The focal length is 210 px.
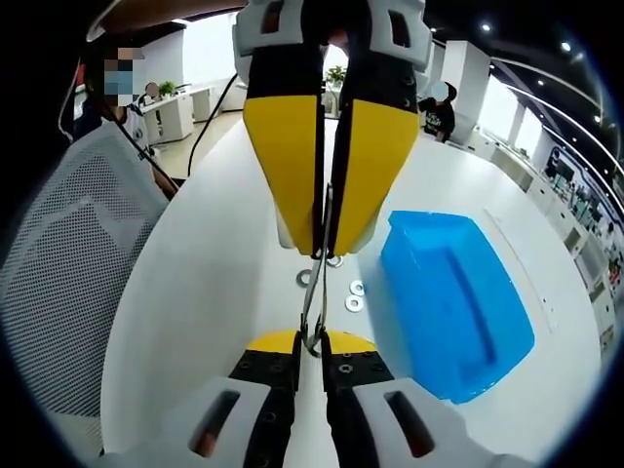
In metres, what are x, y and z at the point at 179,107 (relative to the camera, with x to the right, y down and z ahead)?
(-1.979, -1.927, 2.096)

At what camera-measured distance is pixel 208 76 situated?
274.8 centimetres

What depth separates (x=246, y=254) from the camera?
19.3cm

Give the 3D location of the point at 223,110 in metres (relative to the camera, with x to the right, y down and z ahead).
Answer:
(-1.962, -2.775, 3.537)

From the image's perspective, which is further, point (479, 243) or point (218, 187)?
point (218, 187)

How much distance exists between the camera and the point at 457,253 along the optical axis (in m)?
0.208

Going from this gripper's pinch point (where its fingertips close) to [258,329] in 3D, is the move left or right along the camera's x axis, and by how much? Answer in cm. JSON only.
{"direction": "left", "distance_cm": 4.7}

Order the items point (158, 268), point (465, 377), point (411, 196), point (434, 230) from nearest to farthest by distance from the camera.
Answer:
1. point (465, 377)
2. point (158, 268)
3. point (434, 230)
4. point (411, 196)

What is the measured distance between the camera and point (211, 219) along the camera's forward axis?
0.223 metres

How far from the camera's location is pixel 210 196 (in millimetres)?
255

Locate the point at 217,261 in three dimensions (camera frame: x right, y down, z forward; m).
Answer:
(-0.093, 0.023, 0.184)

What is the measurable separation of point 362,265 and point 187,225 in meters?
0.202

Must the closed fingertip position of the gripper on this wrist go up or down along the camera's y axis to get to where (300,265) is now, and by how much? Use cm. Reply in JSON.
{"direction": "up", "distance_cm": 3.6}

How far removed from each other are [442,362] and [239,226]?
0.801ft

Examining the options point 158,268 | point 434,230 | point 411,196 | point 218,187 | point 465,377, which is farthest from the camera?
point 411,196

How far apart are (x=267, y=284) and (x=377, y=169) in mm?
148

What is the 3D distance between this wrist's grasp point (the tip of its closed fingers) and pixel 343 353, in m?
0.049

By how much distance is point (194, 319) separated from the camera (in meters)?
0.140

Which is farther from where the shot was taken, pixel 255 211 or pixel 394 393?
pixel 255 211

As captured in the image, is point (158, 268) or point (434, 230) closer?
point (158, 268)

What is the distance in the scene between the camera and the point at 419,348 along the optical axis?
0.124m

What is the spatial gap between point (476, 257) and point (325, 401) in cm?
20.8

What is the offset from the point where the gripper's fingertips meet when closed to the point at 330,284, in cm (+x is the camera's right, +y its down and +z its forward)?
(1.0, -2.1, 5.4)

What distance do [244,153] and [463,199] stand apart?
1.459 feet

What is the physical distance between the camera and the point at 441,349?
0.136 metres

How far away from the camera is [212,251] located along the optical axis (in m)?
0.192

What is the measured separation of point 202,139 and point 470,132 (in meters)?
3.381
